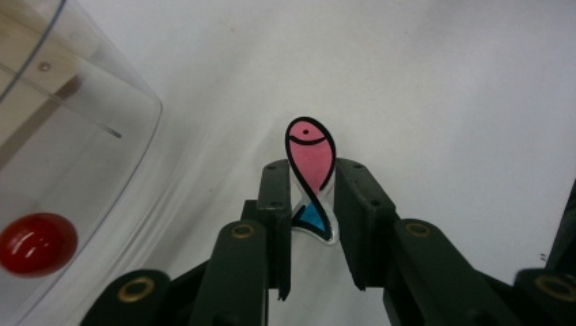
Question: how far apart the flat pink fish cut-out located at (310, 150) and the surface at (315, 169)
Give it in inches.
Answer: 0.3 inches.

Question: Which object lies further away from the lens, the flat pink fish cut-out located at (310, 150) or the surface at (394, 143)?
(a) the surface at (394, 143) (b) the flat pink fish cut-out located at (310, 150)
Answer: a

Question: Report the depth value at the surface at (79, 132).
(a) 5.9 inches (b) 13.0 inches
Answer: a

